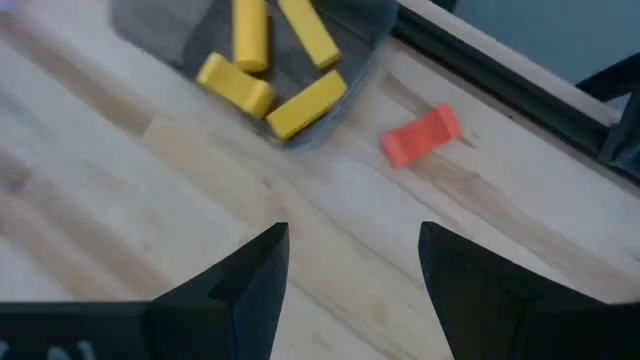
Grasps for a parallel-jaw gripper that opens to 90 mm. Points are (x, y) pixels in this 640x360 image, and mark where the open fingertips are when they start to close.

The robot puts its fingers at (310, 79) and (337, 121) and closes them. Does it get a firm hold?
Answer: Yes

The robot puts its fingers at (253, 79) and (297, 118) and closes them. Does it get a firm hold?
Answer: No

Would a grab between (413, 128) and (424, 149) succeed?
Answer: No

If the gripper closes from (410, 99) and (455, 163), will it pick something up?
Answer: Yes

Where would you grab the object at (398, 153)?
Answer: [[406, 113], [431, 165]]

